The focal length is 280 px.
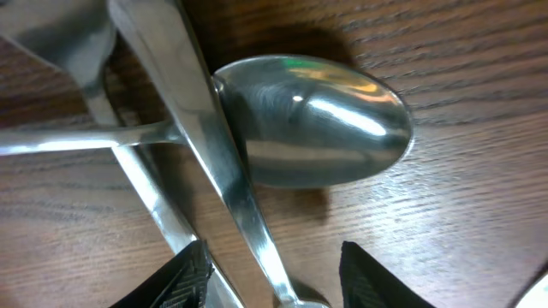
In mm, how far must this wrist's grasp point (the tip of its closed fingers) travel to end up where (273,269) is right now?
22

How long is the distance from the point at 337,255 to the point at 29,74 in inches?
4.94

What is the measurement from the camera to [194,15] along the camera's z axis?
3.08 inches

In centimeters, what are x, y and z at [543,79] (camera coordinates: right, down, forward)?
(8.2, -2.2, 8.4)

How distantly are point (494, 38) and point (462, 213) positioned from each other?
6.2 centimetres

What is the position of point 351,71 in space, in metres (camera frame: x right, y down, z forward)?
(0.022, -0.023, 0.077)

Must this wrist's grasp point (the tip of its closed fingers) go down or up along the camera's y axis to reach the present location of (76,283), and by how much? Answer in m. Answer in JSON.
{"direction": "down", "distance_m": 0.024}

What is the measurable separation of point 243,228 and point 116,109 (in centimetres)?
5.9

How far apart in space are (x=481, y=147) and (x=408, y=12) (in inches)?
2.05

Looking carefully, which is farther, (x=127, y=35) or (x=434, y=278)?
(x=434, y=278)

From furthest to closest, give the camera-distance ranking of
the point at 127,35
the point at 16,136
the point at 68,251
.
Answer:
the point at 68,251
the point at 16,136
the point at 127,35

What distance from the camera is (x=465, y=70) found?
0.083 m

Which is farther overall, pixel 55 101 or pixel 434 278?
pixel 434 278

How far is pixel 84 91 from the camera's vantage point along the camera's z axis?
0.271 ft

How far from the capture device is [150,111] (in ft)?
0.293

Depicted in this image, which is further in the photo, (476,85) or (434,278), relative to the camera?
(434,278)

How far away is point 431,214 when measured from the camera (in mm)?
104

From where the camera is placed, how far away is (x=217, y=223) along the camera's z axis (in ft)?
0.355

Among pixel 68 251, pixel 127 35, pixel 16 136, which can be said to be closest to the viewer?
pixel 127 35

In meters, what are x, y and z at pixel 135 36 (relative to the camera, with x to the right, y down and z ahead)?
(-0.035, -0.030, 0.071)

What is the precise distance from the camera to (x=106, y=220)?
109 mm

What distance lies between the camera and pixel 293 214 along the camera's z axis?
0.346 ft

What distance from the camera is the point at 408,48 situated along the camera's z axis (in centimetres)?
8.1

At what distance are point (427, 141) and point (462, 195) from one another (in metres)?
0.028

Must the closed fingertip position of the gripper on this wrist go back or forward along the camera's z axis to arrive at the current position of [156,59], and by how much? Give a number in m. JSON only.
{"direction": "back", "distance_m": 0.022}

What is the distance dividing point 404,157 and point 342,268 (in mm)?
43

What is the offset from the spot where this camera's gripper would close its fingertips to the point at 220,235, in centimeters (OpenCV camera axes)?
(-2.0, -0.2, 1.6)
